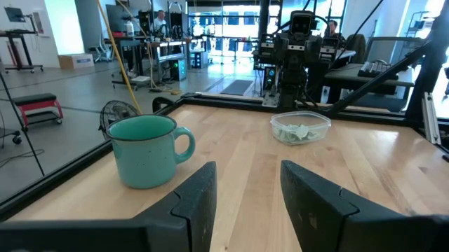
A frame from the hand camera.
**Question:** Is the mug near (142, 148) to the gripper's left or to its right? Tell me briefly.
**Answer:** Left, I think.

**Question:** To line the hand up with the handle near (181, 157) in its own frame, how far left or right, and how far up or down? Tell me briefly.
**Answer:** You'd move 3.7 inches left and 5.6 inches down.

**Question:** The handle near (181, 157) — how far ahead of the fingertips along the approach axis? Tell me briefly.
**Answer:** 11.1 inches.

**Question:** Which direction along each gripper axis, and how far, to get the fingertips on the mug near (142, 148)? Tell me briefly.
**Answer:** Shift 5.4 inches left, 3.5 inches down and 8.3 inches forward.

